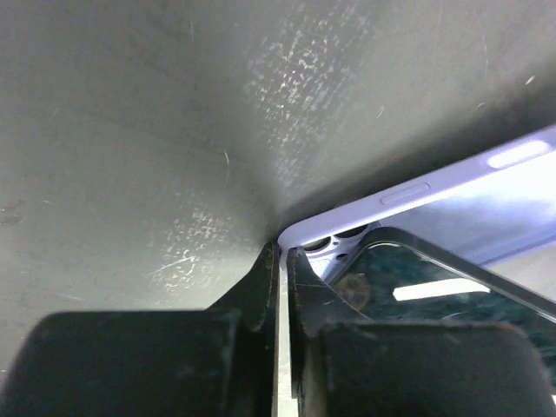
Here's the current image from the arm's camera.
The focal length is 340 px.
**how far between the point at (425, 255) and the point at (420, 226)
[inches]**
Roughly 0.5 in in a straight line.

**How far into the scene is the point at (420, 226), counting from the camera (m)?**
Roughly 0.143 m.

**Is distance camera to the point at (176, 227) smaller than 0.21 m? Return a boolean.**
true

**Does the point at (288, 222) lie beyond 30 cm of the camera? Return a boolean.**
false

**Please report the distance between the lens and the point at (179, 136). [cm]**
10.2 cm, roughly.

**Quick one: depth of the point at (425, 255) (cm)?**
Around 13.5 cm.

